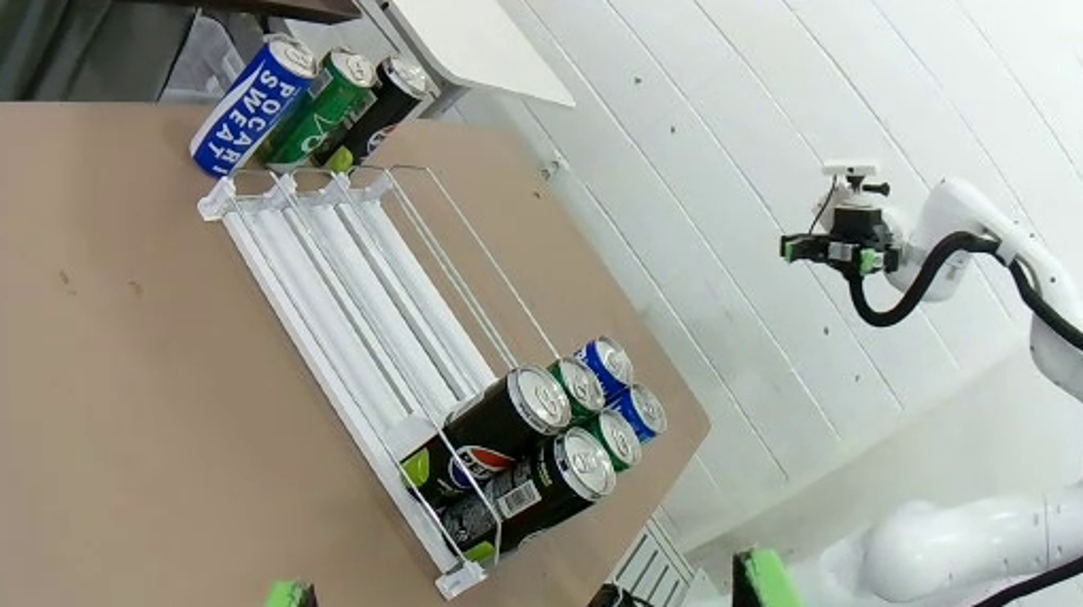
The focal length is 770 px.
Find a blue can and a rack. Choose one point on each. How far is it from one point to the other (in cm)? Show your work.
Blue can: at (602, 355), depth ≈ 66.8 cm
Rack: at (379, 336), depth ≈ 67.0 cm
Difference in the image plane ≈ 19.7 cm
Depth difference = 67.0 - 66.8 = 0.2 cm
Total distance = √(difference in the image plane² + depth difference²) = √(19.7² + 0.2²) = 19.7 cm
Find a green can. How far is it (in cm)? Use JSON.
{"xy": [328, 113], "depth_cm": 65.5}
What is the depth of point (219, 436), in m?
0.487
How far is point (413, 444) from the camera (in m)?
0.610
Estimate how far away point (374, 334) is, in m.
0.670
